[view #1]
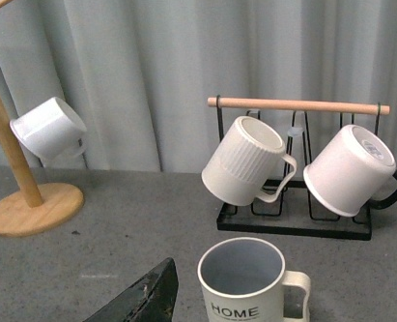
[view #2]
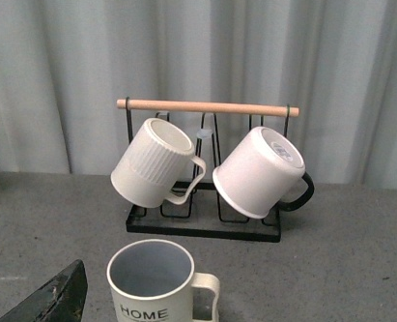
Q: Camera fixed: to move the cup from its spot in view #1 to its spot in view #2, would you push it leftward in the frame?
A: yes
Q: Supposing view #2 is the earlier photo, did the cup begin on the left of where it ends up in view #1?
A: yes
